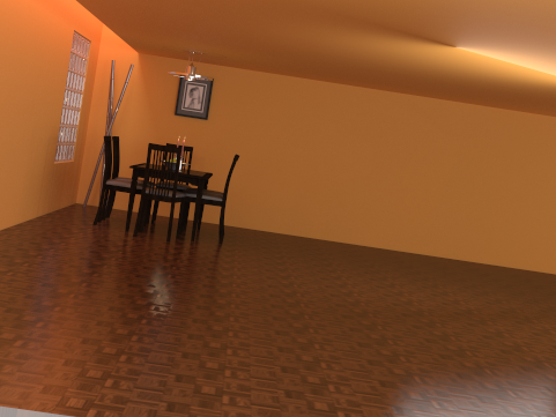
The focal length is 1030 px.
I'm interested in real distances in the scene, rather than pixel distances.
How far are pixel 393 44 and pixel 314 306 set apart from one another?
1.83 metres

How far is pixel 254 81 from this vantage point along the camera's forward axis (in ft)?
36.5

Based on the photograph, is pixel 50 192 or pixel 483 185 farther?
pixel 483 185

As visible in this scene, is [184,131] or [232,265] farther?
[184,131]

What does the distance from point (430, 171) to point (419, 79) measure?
7.62ft

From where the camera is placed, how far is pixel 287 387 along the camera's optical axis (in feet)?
13.3

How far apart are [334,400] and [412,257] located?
694cm

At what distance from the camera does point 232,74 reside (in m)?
11.1

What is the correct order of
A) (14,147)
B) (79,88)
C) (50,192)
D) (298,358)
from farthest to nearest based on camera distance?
(79,88) → (50,192) → (14,147) → (298,358)

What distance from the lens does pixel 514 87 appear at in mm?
8474

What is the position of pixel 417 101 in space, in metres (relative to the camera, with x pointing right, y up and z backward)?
(1.53, 1.18, -11.19)

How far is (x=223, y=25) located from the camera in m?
7.17

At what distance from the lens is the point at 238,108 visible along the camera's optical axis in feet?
36.5

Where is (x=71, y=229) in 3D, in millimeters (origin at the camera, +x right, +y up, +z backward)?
(-1709, -170, -8484)

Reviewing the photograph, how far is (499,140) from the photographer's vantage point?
11.2 m

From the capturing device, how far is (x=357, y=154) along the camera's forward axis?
1120cm

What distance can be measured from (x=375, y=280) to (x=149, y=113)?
13.1 ft

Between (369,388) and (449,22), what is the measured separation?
2140mm

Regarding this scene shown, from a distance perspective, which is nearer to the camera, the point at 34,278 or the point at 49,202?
the point at 34,278

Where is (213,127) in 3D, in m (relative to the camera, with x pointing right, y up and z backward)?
(-0.70, 0.88, -11.13)

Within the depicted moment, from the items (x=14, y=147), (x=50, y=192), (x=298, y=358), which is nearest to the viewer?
(x=298, y=358)

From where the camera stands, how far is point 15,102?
750 centimetres

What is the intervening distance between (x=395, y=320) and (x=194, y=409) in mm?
2864
